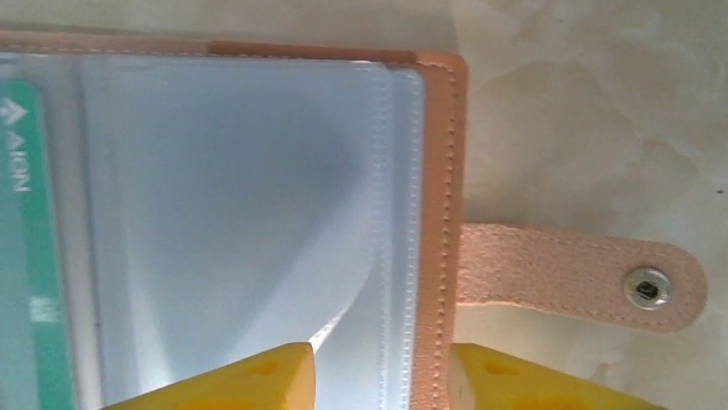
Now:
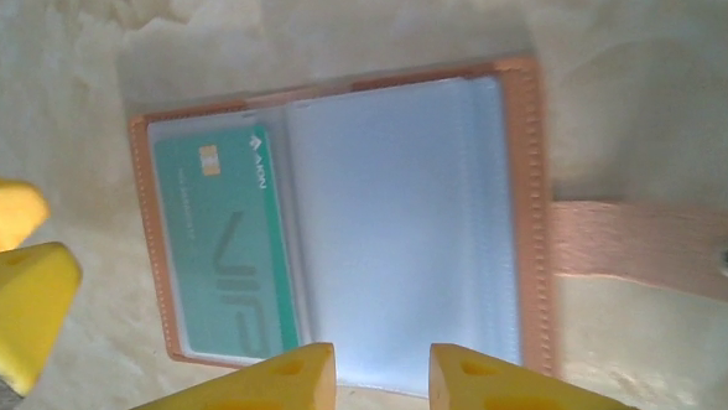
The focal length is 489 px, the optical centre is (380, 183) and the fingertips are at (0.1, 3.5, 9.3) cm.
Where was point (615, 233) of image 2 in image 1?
[518, 259]
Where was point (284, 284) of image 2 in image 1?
[55, 347]
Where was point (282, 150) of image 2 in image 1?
[68, 130]
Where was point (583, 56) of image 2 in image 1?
[504, 66]
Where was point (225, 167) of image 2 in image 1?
out of view
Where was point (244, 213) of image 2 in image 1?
out of view
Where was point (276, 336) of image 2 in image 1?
out of view
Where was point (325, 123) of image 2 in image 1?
[161, 97]
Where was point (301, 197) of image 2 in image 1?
[104, 210]
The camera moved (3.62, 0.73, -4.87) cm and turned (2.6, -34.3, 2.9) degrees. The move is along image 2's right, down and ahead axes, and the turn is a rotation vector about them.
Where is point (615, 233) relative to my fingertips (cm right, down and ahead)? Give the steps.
Same point in image 1: (518, 259)
Lens distortion: small
Without the rotation = (518, 259) rotated by (-2.6, 34.3, -2.9) degrees = (977, 306)
Parallax in x = 977 - 615 = 362 px
Pixels from centre = 977 - 380 = 597 px
Depth = (focal length × move right - pixels from centre × move ahead) / parallax = (489 × 3.62 - 597 × (-4.87)) / 362 = (1770.18 - (-2907.39)) / 362 = 4677.57 / 362 = 12.9 cm
Right of the camera = (x - centre x) × depth / focal length = (615 - 380) × 12.9 / 489 = 6.2 cm
Down from the camera = (y - centre y) × depth / focal length = (233 - 183) × 12.9 / 489 = 1.3 cm
From the fingertips = (right, down, depth) - fingertips = (6.2, 1.3, 12.9) - (0.1, 3.5, 9.3) = (6.1, -2.2, 3.6) cm
If I closed now, would that point be between the fingertips? no
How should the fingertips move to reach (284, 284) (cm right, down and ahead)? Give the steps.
Same point in image 1: (55, 347)
Lens distortion: small
Without the rotation = (55, 347) rotated by (-2.6, 34.3, -2.9) degrees = (391, 350)
Parallax in x = 391 - 284 = 107 px
Pixels from centre = 391 - 380 = 11 px
Depth = (focal length × move right - pixels from centre × move ahead) / parallax = (489 × 3.62 - 11 × (-4.87)) / 107 = (1770.18 - (-53.57)) / 107 = 1823.75 / 107 = 17.0 cm
Right of the camera = (x - centre x) × depth / focal length = (284 - 380) × 17.0 / 489 = -3.3 cm
Down from the camera = (y - centre y) × depth / focal length = (284 - 183) × 17.0 / 489 = 3.5 cm
From the fingertips = (right, down, depth) - fingertips = (-3.3, 3.5, 17.0) - (0.1, 3.5, 9.3) = (-3.4, 0.0, 7.7) cm
If I closed now, would that point be between the fingertips? no
